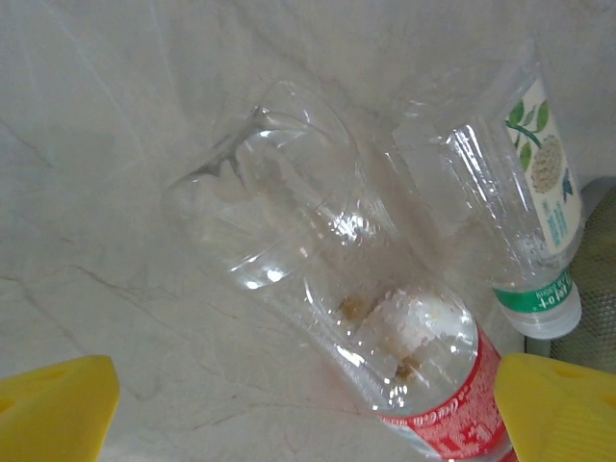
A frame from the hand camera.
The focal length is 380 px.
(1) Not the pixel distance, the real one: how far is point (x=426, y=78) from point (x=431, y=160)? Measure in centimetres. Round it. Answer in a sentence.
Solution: The actual distance between point (x=426, y=78) and point (x=431, y=160) is close to 6 centimetres.
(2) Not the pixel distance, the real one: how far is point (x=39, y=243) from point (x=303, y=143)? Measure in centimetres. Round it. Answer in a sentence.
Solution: The actual distance between point (x=39, y=243) and point (x=303, y=143) is close to 10 centimetres.
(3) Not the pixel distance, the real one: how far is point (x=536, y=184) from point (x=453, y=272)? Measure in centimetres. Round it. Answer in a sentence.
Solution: The actual distance between point (x=536, y=184) and point (x=453, y=272) is close to 9 centimetres.
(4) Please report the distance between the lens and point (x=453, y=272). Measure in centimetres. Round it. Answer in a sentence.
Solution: Point (x=453, y=272) appears at a camera distance of 22 centimetres.
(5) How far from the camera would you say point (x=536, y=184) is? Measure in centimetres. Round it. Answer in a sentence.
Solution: From the viewpoint of this photo, point (x=536, y=184) is 15 centimetres away.
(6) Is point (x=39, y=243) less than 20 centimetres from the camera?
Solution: Yes
